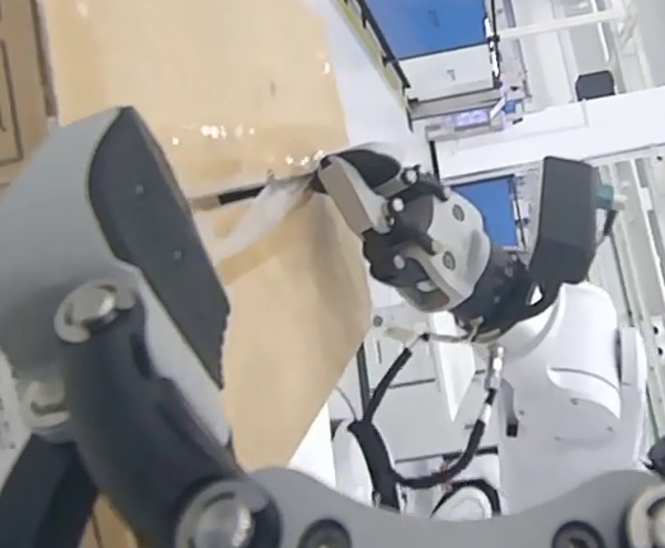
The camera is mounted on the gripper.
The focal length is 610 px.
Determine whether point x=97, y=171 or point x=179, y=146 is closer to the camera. The nearer one is point x=97, y=171.
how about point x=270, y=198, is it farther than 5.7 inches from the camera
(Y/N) Y
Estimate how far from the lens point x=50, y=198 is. 3.8 inches or so.
